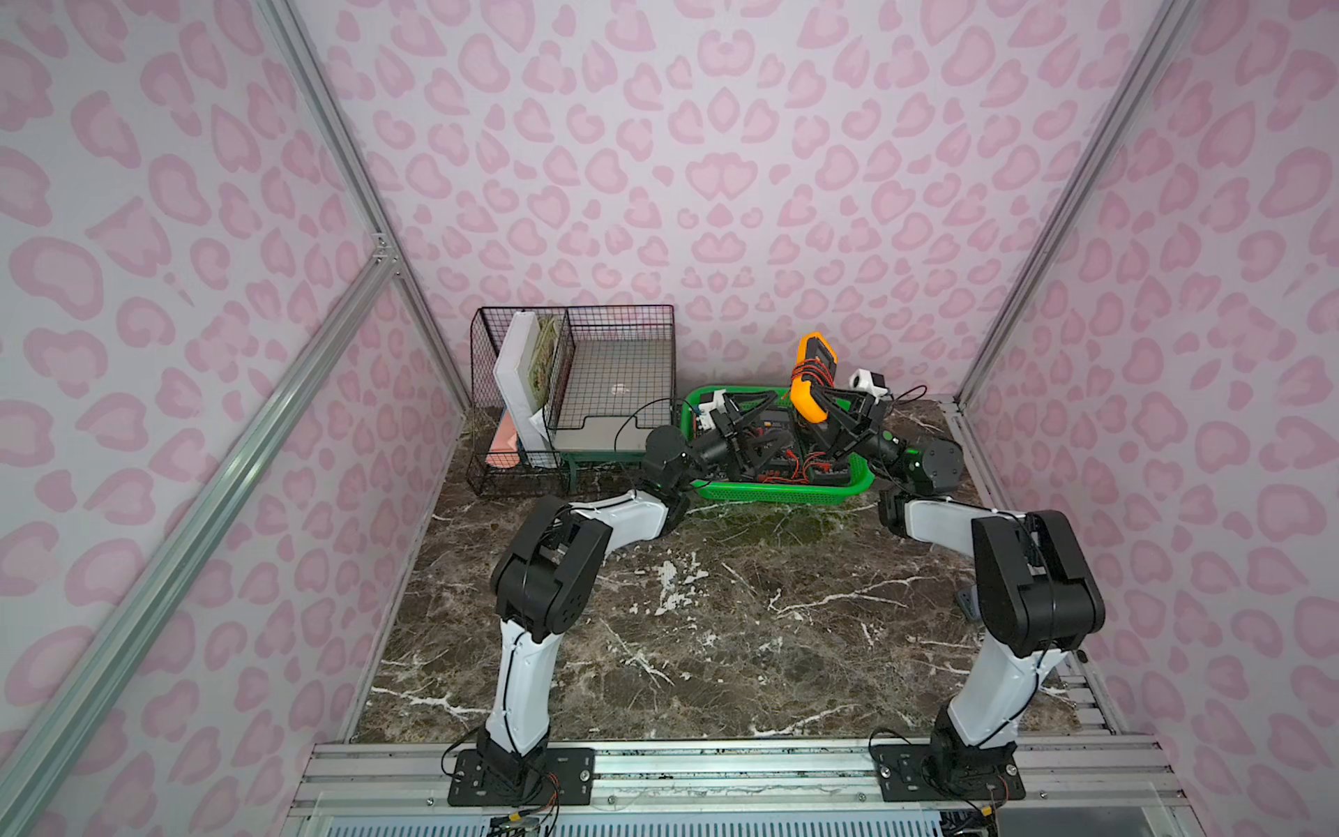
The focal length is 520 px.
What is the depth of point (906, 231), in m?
0.961
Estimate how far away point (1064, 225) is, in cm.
91.2
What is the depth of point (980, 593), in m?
0.554
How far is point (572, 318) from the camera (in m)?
1.092
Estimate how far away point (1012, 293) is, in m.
1.043
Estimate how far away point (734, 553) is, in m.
0.986
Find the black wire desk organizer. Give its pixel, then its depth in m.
(565, 383), 1.053 m
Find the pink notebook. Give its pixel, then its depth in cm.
(502, 454), 104.5 cm
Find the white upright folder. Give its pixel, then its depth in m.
(524, 371), 0.957 m
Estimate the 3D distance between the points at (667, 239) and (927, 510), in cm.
65.5
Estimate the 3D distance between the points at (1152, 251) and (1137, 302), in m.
0.074
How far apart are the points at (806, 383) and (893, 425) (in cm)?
53.0
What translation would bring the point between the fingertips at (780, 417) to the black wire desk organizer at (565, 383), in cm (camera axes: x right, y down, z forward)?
-39.4, -8.0, 23.2
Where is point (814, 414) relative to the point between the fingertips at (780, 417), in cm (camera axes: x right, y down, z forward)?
3.8, -0.1, -6.3
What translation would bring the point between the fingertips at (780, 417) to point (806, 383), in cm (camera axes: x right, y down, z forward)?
2.5, -4.5, -7.0
